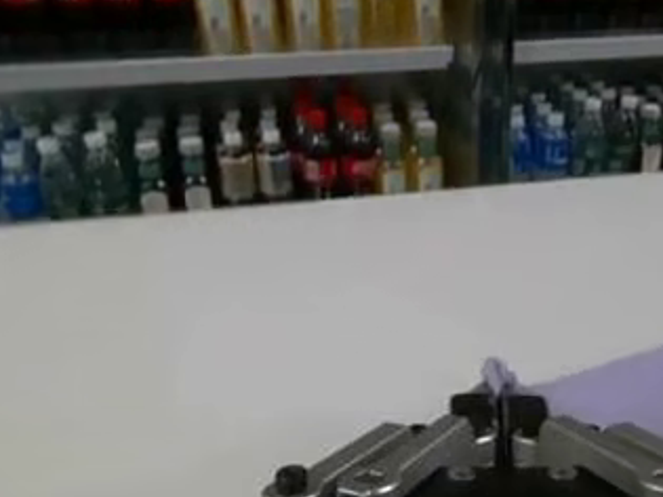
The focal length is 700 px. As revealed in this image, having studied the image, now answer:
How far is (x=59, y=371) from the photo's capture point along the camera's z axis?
1.183ft

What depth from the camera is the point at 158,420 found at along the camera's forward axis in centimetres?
32.5

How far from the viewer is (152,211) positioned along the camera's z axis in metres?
1.31

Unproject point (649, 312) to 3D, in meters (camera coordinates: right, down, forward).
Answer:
(0.176, 0.036, 0.363)

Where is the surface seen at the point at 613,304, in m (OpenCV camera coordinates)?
(0.159, 0.032, 0.371)

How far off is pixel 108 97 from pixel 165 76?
11.24 inches

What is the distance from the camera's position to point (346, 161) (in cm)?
131.0

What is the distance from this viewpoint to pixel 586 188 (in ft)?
1.64

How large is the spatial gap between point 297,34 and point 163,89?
369 millimetres

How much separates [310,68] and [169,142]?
1.051ft

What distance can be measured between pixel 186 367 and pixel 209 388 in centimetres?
2.1

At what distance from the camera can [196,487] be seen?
0.29m

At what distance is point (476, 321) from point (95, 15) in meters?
1.01

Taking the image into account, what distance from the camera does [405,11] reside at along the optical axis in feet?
4.01

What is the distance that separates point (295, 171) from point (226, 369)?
3.261 ft

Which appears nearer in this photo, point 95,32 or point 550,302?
point 550,302

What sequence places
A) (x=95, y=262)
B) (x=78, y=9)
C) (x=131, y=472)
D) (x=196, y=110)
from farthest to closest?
1. (x=196, y=110)
2. (x=78, y=9)
3. (x=95, y=262)
4. (x=131, y=472)

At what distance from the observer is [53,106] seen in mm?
1434

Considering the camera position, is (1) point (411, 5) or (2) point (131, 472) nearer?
(2) point (131, 472)

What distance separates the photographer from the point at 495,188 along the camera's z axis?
505 millimetres

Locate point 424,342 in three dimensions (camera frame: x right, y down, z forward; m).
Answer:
(0.049, 0.048, 0.358)

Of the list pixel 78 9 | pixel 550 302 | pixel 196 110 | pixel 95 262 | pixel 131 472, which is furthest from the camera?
pixel 196 110
